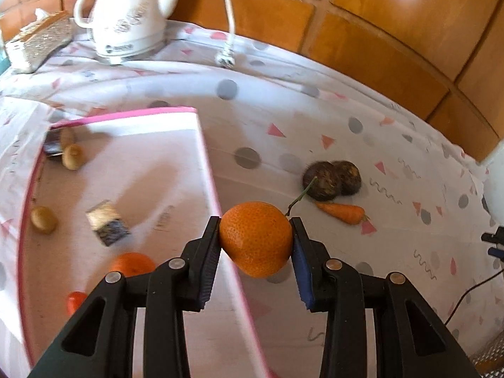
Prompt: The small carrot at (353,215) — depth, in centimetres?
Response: 21.3

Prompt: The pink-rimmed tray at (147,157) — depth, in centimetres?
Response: 20.4

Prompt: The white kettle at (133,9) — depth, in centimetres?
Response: 24.6

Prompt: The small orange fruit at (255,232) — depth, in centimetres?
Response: 9.5

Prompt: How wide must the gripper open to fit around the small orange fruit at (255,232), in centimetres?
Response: 3.3

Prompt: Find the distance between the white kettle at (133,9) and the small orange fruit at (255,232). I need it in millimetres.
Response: 380

